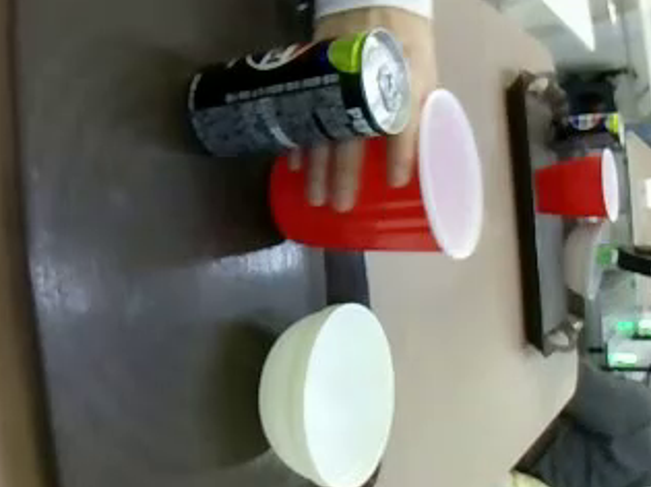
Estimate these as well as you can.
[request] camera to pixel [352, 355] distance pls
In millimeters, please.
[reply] 437 mm.
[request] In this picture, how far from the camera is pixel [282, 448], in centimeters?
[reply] 41.2 cm.
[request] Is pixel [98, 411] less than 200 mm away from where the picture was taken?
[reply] No.
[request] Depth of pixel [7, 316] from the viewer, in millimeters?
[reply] 310 mm.
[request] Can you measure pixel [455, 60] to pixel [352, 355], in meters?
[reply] 0.445 m.
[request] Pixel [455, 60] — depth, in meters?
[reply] 0.776 m.
